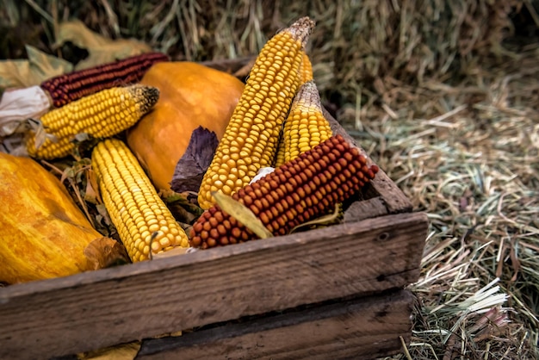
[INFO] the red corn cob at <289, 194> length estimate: 16.2 cm.
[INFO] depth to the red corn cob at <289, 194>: 70.6 cm.
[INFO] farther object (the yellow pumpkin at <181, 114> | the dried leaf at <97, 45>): The dried leaf.
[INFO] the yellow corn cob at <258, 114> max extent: 19.9 cm.
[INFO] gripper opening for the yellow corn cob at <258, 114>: 4.5 cm.
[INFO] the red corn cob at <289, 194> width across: 5.0 cm.
